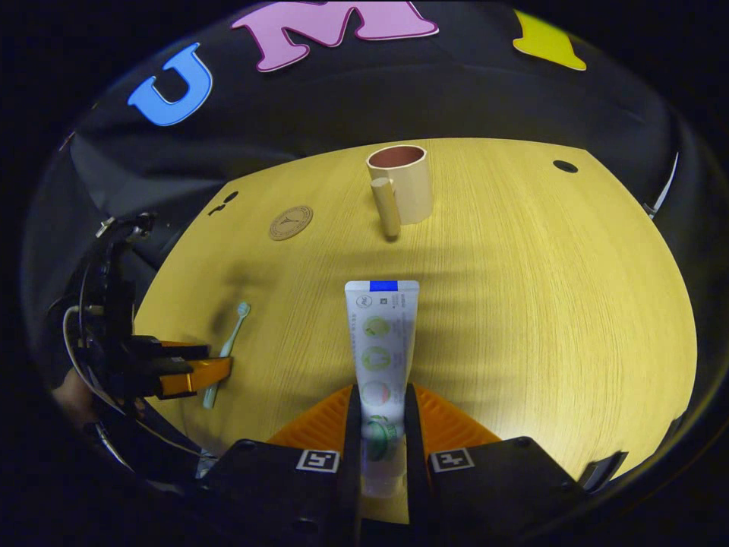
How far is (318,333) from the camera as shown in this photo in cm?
26.5

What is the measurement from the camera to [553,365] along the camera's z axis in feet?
0.535

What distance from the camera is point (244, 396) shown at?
236 millimetres

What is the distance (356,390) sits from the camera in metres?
0.129

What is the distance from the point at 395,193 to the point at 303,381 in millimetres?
267

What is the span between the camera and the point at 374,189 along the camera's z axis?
248mm

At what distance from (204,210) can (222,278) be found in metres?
0.453

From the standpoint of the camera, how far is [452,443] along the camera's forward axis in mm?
71

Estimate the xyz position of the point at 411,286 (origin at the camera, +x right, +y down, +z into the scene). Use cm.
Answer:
(2.3, 0.7, 11.6)

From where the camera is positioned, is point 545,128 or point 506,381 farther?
point 545,128

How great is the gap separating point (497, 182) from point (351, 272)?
0.296 metres

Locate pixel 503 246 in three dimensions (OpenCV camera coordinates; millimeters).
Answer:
(169, -39, 263)

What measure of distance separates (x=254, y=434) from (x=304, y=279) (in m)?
0.239

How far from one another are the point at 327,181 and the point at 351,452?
51.2 centimetres

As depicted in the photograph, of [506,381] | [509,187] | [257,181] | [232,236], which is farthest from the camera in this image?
[257,181]

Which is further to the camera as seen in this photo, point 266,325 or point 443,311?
point 266,325

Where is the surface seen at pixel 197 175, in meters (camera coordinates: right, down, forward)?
(-0.573, -0.380, 0.622)

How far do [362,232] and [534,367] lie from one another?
289 millimetres

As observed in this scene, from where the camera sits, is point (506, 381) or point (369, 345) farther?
point (506, 381)

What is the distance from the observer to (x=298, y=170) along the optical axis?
575 millimetres

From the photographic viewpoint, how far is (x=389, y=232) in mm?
297

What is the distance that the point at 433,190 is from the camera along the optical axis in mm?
366

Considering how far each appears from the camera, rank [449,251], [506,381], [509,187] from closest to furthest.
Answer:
[506,381]
[449,251]
[509,187]
